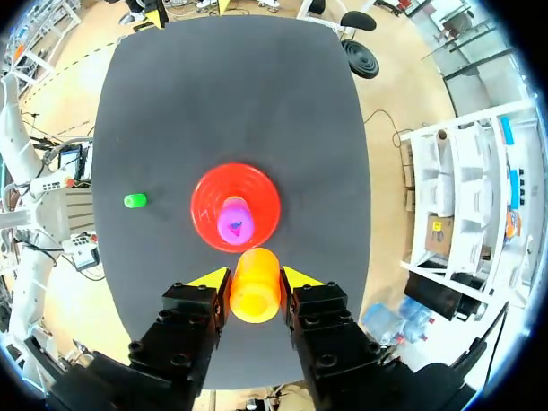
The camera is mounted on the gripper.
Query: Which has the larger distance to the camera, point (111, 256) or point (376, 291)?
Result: Point (376, 291).
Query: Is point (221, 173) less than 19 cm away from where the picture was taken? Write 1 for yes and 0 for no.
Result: 0
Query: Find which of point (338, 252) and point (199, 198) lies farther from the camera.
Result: Point (338, 252).
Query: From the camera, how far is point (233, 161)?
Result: 35.9 cm.
